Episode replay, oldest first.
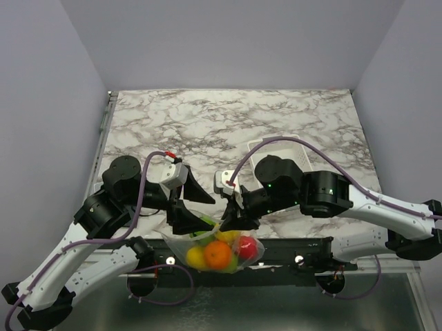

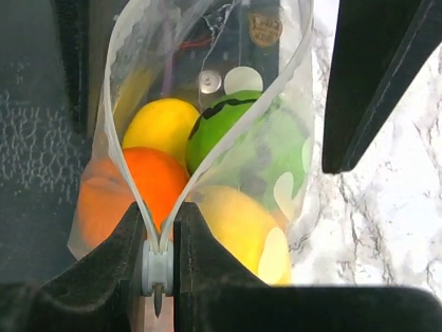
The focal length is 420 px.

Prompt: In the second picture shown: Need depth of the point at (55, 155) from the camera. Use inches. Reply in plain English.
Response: Relative to the camera, the point at (55, 155) sits at a depth of 19.0 inches.

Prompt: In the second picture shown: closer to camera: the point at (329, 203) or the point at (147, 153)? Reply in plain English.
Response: The point at (329, 203) and the point at (147, 153) differ in depth, and the closer of them is the point at (147, 153).

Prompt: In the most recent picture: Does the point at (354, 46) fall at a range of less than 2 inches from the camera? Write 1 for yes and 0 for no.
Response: 0

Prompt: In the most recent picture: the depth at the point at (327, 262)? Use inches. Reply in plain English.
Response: The estimated depth of the point at (327, 262) from the camera is 17.1 inches.

